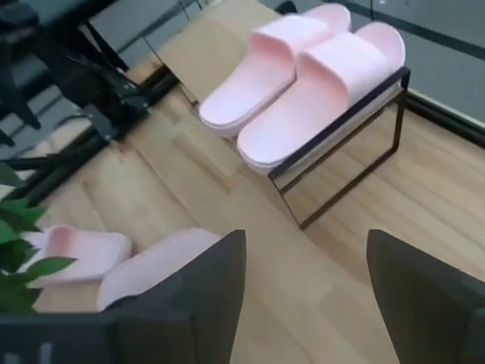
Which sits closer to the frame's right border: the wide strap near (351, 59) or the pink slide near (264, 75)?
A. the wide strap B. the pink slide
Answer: A.
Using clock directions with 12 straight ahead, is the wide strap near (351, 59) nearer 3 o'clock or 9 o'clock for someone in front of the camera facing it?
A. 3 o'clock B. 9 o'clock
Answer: B.
